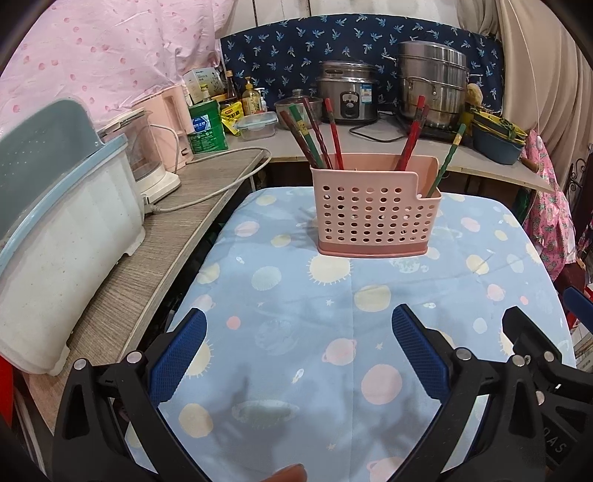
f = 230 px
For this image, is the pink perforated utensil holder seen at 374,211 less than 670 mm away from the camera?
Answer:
yes
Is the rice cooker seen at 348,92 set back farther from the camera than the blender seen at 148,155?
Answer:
yes
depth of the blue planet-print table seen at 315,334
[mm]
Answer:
268 mm
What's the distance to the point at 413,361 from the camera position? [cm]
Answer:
8.1 cm
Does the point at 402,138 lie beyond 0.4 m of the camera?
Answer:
yes
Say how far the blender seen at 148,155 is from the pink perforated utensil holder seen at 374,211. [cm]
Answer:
54.4 cm
